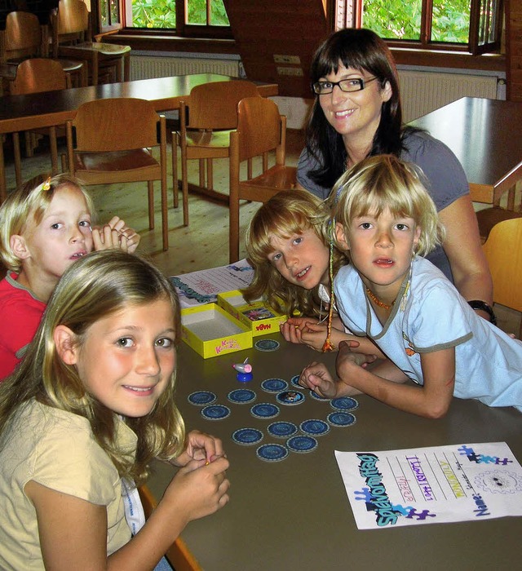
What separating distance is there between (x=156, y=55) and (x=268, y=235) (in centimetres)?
588

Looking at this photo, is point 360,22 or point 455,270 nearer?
point 455,270

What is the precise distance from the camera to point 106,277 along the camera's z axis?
3.62 feet

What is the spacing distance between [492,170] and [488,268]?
1.02 m

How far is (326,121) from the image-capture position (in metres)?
2.12

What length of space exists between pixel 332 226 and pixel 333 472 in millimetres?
540

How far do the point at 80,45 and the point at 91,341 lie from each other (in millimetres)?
6186

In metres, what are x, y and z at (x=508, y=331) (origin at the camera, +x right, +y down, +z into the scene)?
(1.06, 0.20, 3.18)

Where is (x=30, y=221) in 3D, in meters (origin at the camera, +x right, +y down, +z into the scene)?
(-0.51, -0.14, 1.65)

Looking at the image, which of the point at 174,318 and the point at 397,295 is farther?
the point at 397,295

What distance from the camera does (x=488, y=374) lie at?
1.36 metres

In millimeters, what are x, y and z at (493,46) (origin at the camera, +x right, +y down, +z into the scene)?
(1898, -1951, 6066)

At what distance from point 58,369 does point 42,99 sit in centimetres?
356

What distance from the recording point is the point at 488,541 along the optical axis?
3.26 feet

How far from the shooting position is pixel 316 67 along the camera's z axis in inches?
78.5

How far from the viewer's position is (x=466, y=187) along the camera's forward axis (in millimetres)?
1915

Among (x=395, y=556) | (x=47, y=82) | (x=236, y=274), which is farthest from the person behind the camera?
(x=47, y=82)

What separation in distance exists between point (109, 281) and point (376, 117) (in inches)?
44.8

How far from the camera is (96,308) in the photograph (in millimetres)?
1091

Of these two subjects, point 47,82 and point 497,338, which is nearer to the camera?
point 497,338

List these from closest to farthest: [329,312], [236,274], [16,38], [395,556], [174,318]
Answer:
[395,556]
[174,318]
[329,312]
[236,274]
[16,38]

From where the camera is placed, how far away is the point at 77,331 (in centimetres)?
110

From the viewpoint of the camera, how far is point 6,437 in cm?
109
